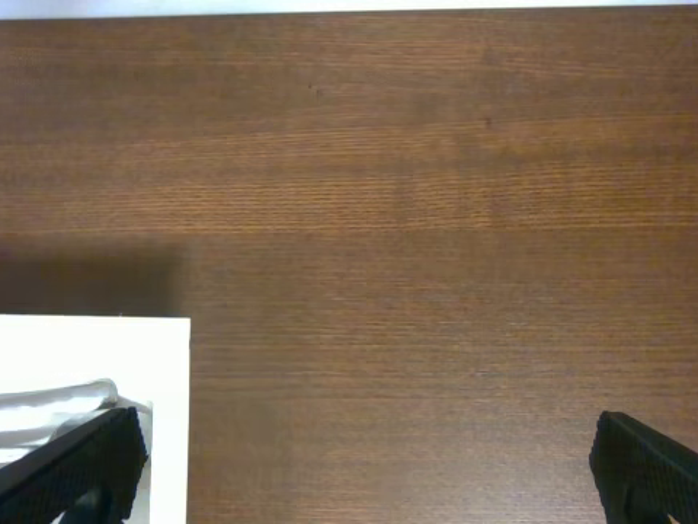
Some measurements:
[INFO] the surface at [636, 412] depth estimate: 27.9 cm
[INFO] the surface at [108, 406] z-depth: 29.5 cm
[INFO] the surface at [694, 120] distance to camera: 29.7 cm
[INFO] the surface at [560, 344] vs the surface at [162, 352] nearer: the surface at [162, 352]
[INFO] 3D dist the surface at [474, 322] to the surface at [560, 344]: 5.4 cm
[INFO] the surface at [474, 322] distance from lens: 29.0 cm
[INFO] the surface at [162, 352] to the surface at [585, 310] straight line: 24.7 cm
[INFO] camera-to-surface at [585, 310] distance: 28.8 cm
